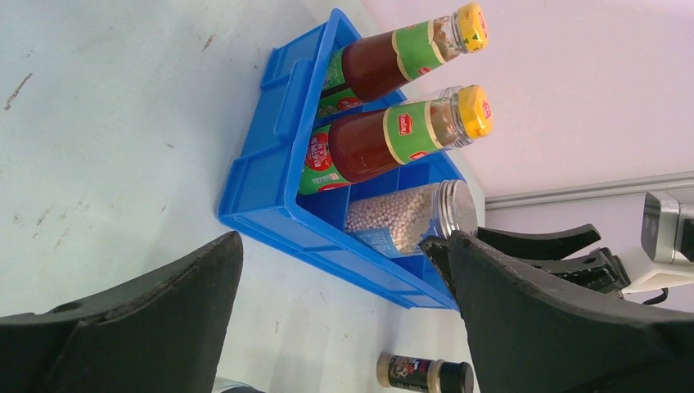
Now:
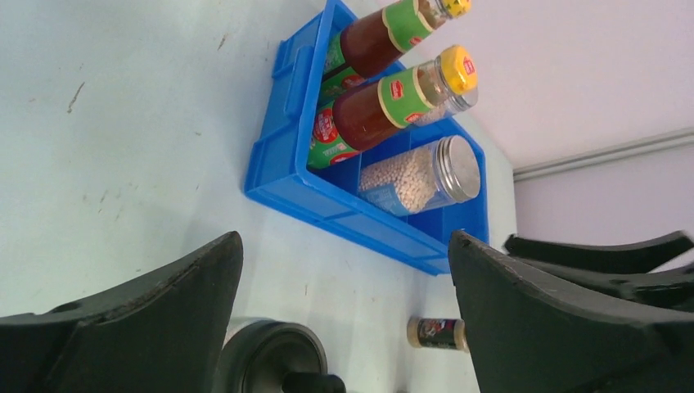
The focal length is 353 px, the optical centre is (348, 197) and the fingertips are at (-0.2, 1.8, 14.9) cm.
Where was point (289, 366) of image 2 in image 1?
out of view
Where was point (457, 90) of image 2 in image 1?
[473, 135]
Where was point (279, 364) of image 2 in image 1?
out of view
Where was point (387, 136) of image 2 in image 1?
[385, 170]
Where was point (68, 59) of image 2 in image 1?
[12, 42]
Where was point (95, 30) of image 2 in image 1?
[53, 11]
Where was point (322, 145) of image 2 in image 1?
[313, 172]
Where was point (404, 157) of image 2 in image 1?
[402, 198]
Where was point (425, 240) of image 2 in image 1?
[410, 280]
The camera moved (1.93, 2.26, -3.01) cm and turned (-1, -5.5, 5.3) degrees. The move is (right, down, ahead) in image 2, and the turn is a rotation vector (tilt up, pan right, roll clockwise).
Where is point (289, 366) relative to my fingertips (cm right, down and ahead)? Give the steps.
In image 1: out of view, so can't triangulate
Depth ≈ 18.8 cm
Right of the camera = (x − centre x) × depth / focal length = (289 − 348) × 18.8 / 353 = -3.1 cm
Down from the camera = (y − centre y) × depth / focal length = (366 − 197) × 18.8 / 353 = 9.0 cm
Offset = (right, down, depth) − fingertips = (-3.1, 9.0, 18.8) − (-0.2, 1.8, 14.9) = (-2.9, 7.2, 3.9) cm
Between the fingers? no
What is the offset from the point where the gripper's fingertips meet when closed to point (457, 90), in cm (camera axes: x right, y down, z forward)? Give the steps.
In image 1: (473, 135)
Lens distortion: small
Without the rotation = (473, 135) rotated by (1, 5.5, -5.3) degrees = (506, 113)
Disparity in x = 506 − 457 = 49 px
Pixels from centre = 506 − 348 = 158 px
Depth = (focal length × move right − pixels from centre × move ahead) / disparity = (353 × 1.93 − 158 × (-3.01)) / 49 = (681.29 − (-475.58)) / 49 = 1156.87 / 49 = 23.6 cm
Right of the camera = (x − centre x) × depth / focal length = (457 − 348) × 23.6 / 353 = 7.3 cm
Down from the camera = (y − centre y) × depth / focal length = (90 − 197) × 23.6 / 353 = -7.2 cm
Offset = (right, down, depth) − fingertips = (7.3, -7.2, 23.6) − (-0.2, 1.8, 14.9) = (7.5, -9.0, 8.7) cm
Between the fingers? no
